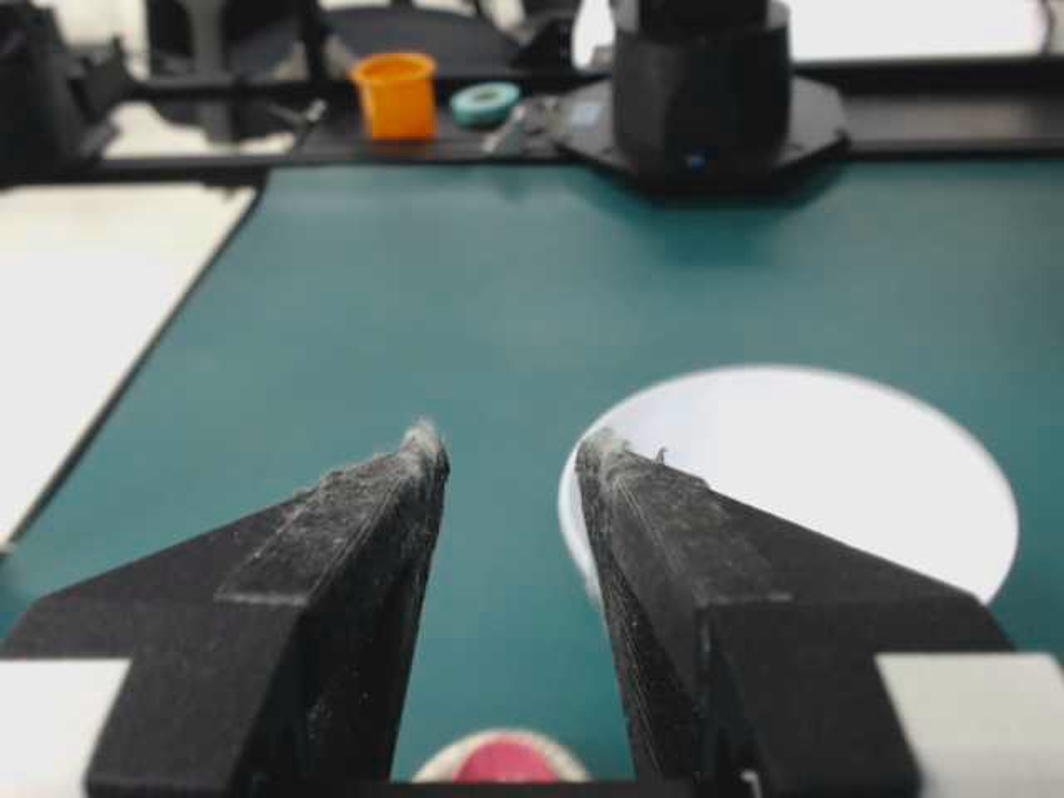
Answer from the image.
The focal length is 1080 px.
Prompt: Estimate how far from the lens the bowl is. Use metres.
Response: 0.443 m

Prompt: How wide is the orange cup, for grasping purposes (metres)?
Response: 0.058 m

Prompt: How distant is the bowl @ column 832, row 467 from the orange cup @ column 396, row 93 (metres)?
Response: 0.510 m

